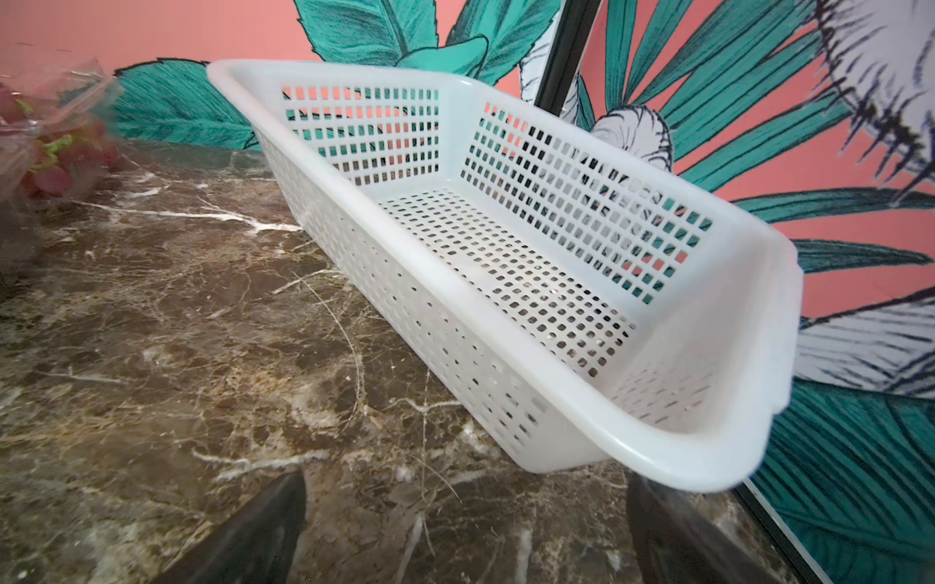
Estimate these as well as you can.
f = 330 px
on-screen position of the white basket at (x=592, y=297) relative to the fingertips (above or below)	Above.
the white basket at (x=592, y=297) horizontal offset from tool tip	Right 11.8 cm.
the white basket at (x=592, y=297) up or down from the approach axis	Down.
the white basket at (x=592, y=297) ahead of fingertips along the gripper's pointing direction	21.3 cm.
